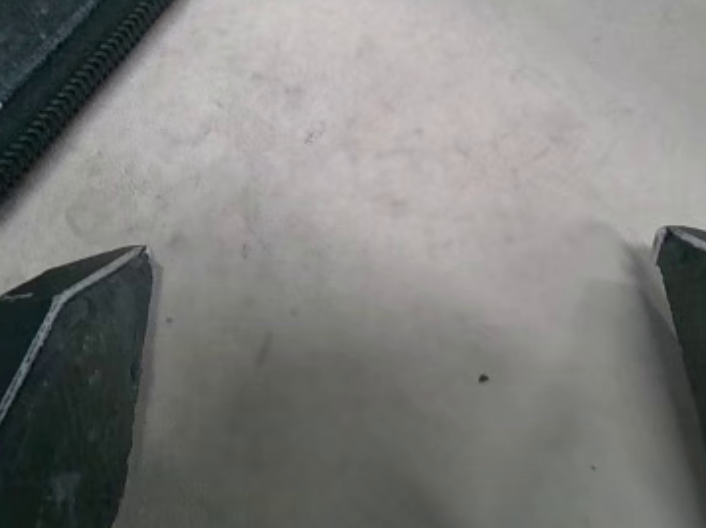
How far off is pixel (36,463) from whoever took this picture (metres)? 0.066
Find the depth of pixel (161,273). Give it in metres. 0.110
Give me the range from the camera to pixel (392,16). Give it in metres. 0.135
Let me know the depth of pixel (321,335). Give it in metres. 0.106
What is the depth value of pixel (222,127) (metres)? 0.123
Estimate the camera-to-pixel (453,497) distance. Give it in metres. 0.095
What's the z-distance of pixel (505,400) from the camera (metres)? 0.101
